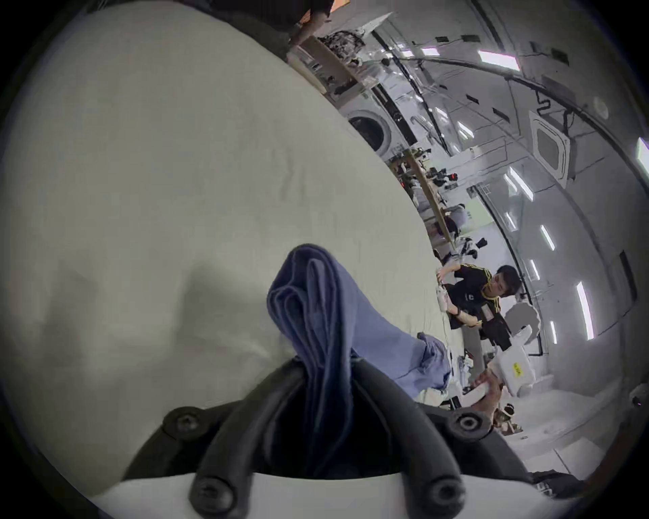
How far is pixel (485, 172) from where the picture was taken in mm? 4827 millimetres
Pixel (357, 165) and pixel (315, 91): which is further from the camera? pixel (315, 91)
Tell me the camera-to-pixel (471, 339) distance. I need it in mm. 2706 millimetres
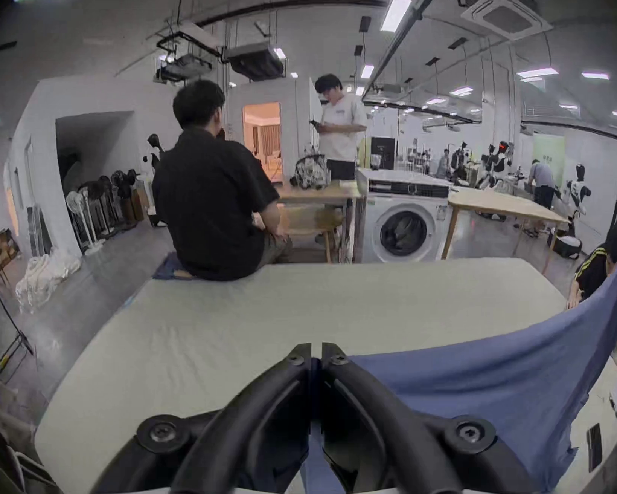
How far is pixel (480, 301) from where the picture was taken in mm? 631 millimetres
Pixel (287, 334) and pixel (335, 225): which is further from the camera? pixel (335, 225)
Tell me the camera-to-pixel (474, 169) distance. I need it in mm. 4826 millimetres
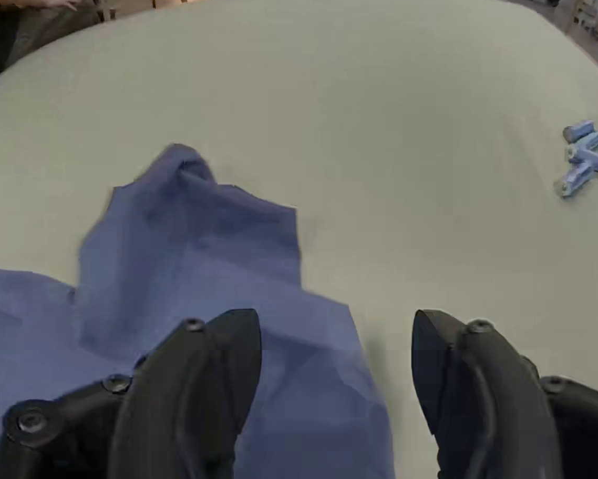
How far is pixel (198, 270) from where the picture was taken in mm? 191 millimetres
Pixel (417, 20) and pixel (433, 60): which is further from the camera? pixel (417, 20)
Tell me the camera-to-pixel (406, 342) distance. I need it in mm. 171 millimetres
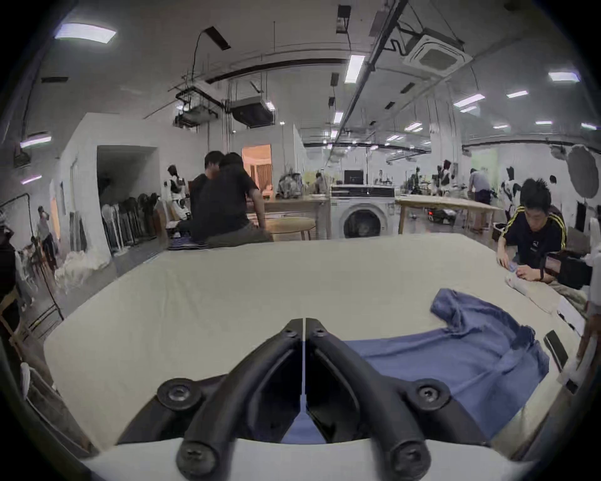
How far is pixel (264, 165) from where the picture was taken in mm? 6307 millimetres
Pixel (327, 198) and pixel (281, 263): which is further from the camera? pixel (327, 198)
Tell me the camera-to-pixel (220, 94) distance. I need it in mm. 3200 millimetres
